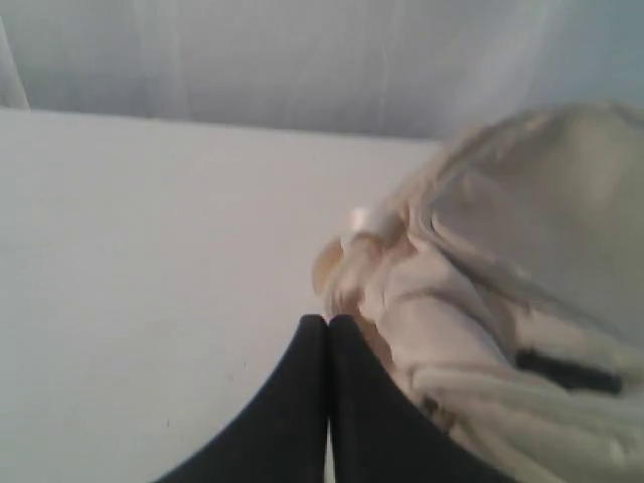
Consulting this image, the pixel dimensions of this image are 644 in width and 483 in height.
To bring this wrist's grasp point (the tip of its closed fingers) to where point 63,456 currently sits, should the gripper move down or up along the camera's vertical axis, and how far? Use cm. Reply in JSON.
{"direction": "down", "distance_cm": 12.6}

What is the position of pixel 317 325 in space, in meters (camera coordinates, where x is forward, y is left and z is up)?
(0.108, 0.001, -0.023)

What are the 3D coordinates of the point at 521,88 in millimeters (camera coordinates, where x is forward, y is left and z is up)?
(722, -292, 190)

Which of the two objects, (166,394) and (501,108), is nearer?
(166,394)

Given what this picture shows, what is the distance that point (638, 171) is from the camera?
1.441ft

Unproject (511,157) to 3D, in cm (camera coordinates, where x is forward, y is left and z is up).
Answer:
(42.5, -16.3, 5.3)

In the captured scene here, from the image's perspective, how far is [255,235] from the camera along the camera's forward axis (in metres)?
0.537

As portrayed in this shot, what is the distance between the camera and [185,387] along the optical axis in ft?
1.250

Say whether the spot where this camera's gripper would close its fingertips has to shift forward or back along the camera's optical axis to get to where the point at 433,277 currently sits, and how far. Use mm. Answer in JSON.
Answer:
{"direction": "forward", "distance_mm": 149}

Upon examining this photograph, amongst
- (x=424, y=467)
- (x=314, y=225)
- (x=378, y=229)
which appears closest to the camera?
(x=424, y=467)

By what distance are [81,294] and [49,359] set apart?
7.0 cm

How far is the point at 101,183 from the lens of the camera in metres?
0.587

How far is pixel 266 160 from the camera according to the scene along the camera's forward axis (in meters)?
0.666

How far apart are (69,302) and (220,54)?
1.373 feet

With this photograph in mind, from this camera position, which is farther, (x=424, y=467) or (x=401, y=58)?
(x=401, y=58)

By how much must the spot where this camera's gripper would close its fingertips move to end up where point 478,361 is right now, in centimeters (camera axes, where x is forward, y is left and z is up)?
(11.4, -7.2, -3.5)

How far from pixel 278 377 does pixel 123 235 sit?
47.3cm

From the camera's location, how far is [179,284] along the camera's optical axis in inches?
18.47

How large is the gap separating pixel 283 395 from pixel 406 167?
0.625 meters

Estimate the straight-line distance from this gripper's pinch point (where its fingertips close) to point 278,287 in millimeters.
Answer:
361

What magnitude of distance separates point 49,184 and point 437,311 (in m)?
0.500

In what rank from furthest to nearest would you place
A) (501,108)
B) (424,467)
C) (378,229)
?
(501,108)
(378,229)
(424,467)

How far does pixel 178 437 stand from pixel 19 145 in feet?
1.562

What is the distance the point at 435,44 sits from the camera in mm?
686

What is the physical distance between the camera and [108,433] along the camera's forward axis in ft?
1.142

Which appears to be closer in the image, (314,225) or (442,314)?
(442,314)

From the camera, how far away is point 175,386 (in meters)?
0.381
